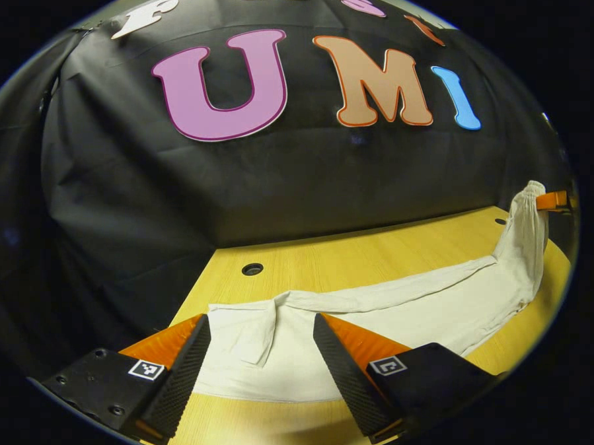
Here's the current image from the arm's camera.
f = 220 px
Q1. depth of point [275, 241]
Use cm.
A1. 59.3

Q2. Point [147, 197] is how far from the camera, in cm?
A2. 41.7

Q3. What is the direct line distance between point [432, 179] and point [147, 197], in cm?
A3. 78.6

